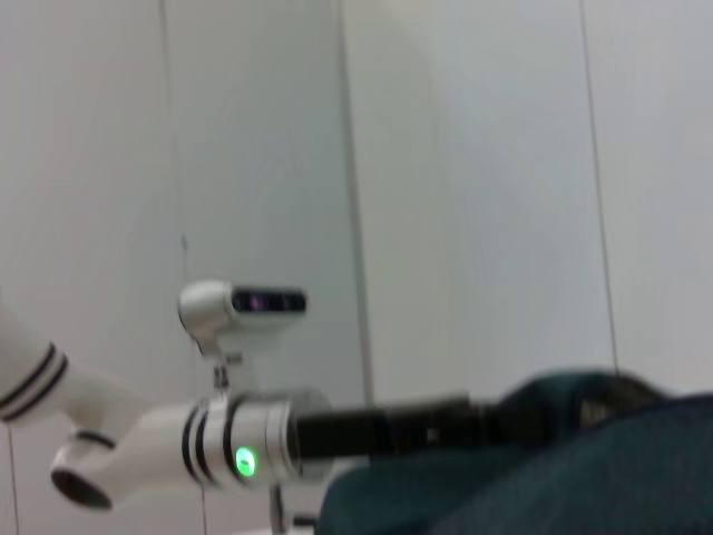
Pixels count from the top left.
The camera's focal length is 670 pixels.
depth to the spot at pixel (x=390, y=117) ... 124.2 cm
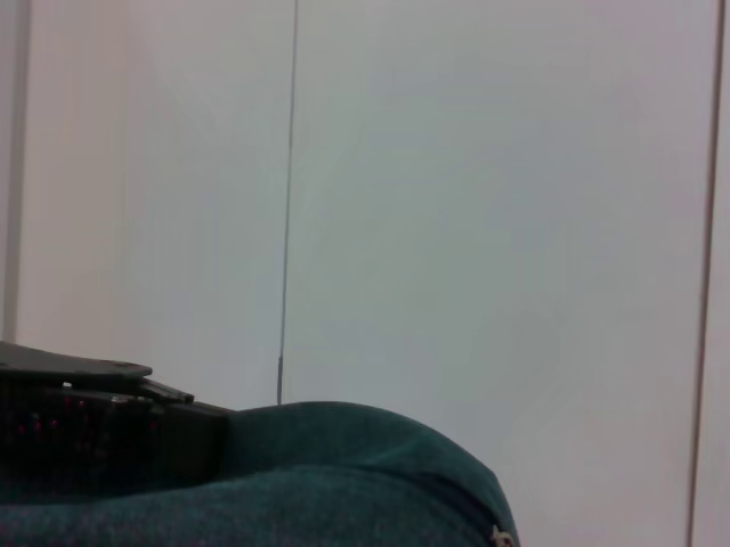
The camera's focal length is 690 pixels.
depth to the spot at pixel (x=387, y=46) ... 56.8 cm
